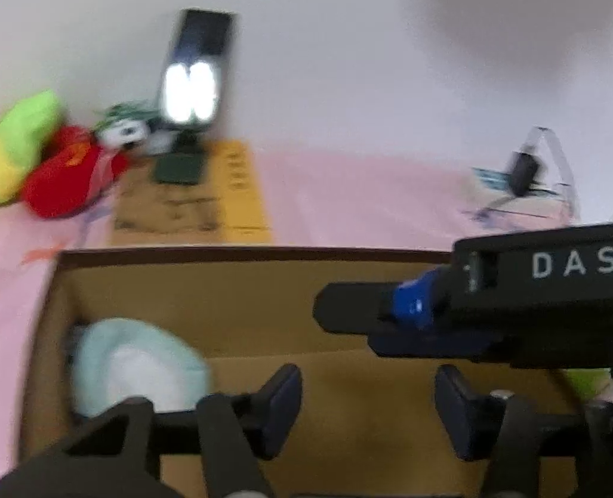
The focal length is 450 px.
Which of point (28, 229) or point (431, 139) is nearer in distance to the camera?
point (28, 229)

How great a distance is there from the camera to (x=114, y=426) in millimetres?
82

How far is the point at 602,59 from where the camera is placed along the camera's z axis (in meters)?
0.659

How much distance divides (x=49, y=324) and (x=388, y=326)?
7.55 inches

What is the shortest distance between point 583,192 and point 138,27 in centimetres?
92.4

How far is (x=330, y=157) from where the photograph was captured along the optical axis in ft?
2.187

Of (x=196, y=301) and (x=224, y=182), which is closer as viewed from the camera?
(x=196, y=301)

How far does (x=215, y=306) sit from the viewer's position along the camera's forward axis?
30.8cm

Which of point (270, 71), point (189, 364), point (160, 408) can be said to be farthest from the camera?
point (270, 71)

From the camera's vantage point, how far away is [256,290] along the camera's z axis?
30.8 cm

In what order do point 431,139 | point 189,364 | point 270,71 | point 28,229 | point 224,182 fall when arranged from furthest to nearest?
point 431,139
point 270,71
point 224,182
point 28,229
point 189,364

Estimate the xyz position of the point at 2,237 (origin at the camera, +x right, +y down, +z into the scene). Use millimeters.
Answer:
(-340, -16, 407)

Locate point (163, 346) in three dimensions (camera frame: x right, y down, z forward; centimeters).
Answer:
(-9.9, 6.5, 28.9)

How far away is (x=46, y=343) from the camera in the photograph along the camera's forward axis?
0.216 meters

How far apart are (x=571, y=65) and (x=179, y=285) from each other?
763 millimetres

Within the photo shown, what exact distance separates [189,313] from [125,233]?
0.175 metres

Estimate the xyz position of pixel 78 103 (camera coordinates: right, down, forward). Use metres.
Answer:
(-0.326, -0.202, 0.542)

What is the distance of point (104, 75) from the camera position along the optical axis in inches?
20.91

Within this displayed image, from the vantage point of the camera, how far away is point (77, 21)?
1.562 ft

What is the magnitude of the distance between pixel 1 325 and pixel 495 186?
676mm

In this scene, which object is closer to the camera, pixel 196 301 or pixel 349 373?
pixel 196 301

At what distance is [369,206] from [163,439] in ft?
1.642

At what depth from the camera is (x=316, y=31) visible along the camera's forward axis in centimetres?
56.5
